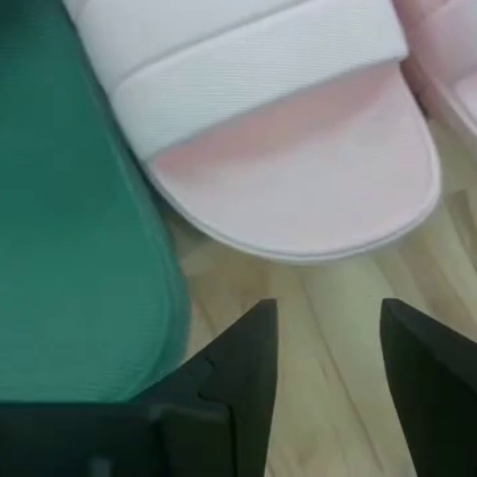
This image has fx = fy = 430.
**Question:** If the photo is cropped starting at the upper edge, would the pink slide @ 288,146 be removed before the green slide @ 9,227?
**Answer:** yes

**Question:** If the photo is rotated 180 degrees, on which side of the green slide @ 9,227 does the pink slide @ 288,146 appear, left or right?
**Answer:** left

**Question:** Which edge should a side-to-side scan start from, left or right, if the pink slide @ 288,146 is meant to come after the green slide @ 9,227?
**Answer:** left

